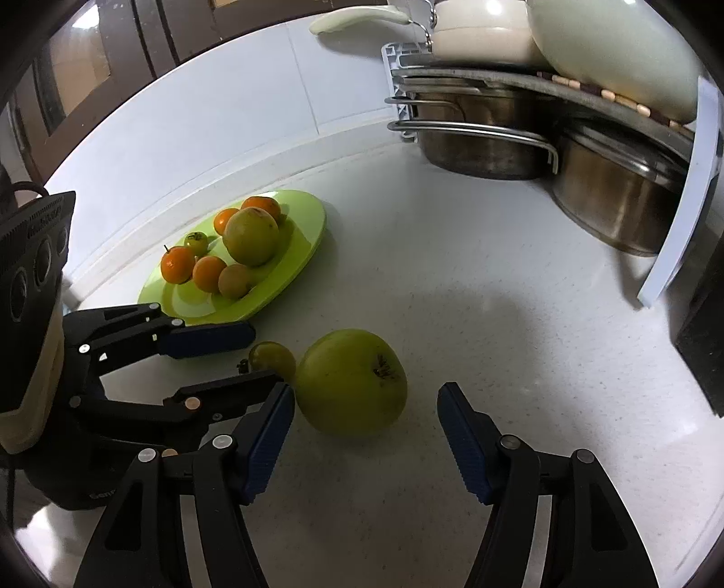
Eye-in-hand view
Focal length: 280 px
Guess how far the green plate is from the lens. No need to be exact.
23 cm
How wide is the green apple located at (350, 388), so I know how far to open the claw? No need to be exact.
5 cm
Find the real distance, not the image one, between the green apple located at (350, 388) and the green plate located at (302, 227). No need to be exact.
17 cm
